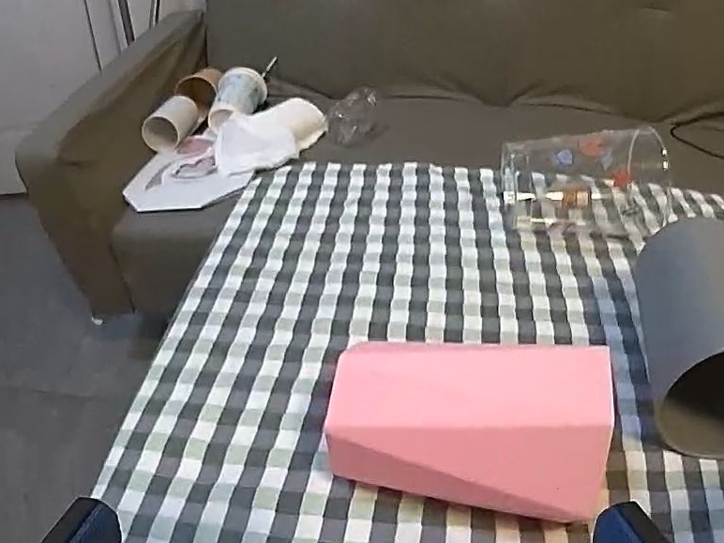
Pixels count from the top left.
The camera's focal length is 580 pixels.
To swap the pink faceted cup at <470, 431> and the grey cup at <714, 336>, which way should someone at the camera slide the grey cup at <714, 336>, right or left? left
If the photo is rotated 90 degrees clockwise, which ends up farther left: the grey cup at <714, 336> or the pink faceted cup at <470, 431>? the pink faceted cup
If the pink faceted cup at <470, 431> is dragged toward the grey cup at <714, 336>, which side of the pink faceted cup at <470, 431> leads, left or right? right
